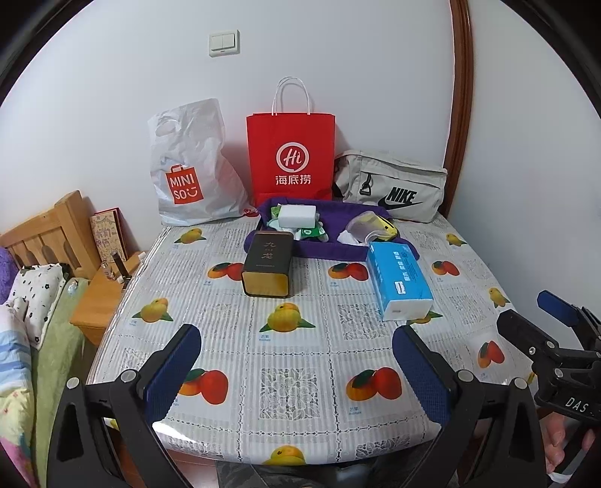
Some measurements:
Input: I'd like the distance from the camera to the spot at pixel (141, 294).
(1) 80.3 cm (2) 163.0 cm (3) 330.9 cm (4) 39.5 cm
Output: (4)
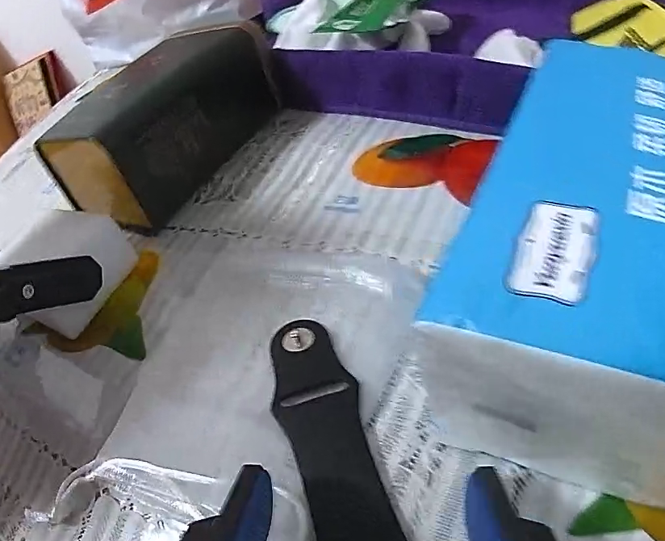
Input: I'd like the distance from the camera to the spot at pixel (304, 359).
(1) 9.9 cm (2) 6.1 cm (3) 16.2 cm (4) 26.5 cm
Output: (3)
